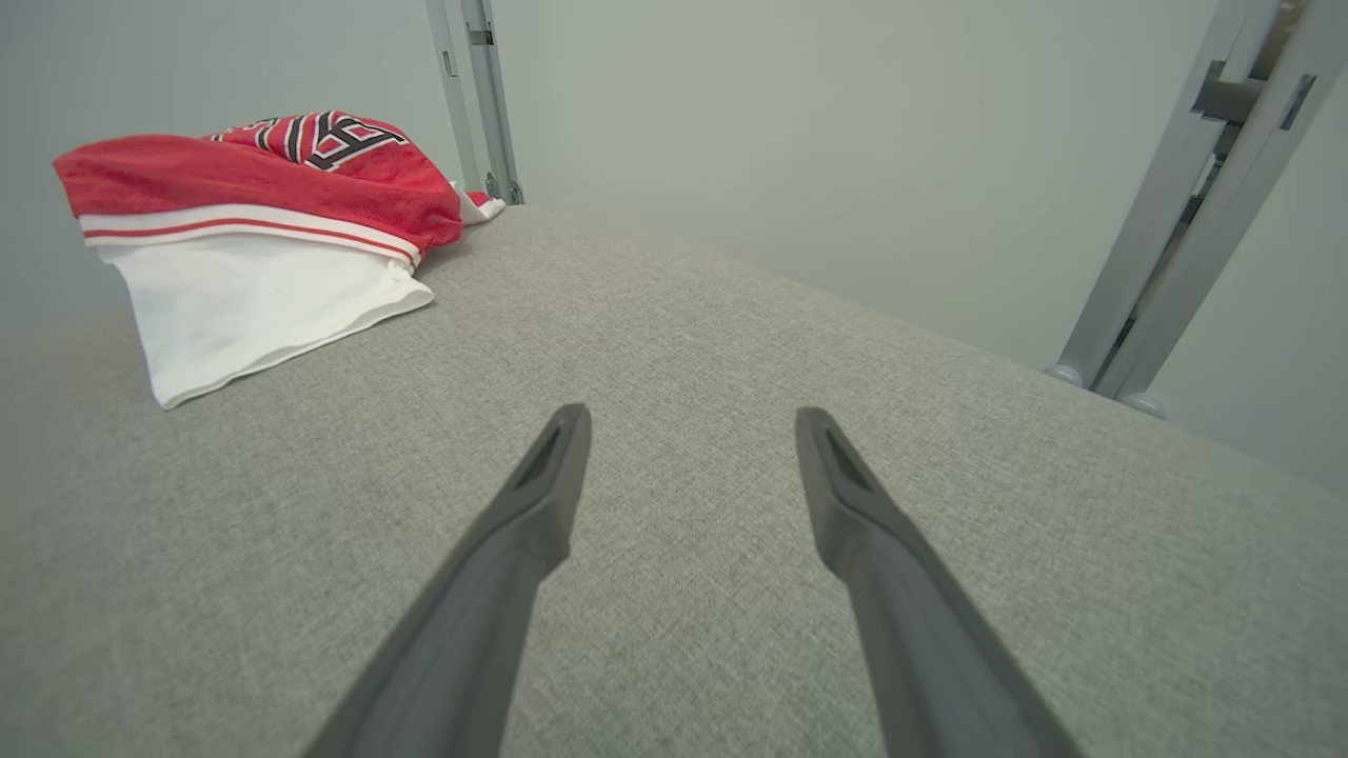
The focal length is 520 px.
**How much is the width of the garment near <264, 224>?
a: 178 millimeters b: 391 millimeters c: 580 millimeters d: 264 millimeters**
a

